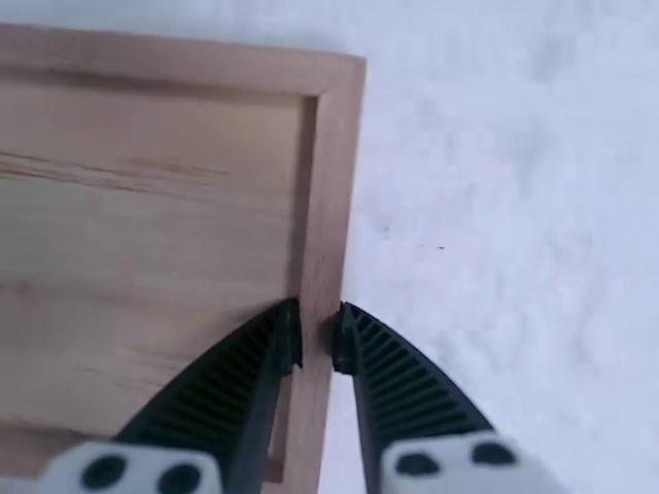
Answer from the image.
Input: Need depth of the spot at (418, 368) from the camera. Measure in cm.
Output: Approx. 9.8 centimeters.
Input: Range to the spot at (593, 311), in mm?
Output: Approx. 124 millimeters.
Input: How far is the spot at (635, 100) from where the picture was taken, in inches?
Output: Approx. 4.3 inches.
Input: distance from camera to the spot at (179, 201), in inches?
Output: Approx. 4.7 inches.
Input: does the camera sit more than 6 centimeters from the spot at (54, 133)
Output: Yes.
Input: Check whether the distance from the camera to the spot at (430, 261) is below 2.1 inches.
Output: No.
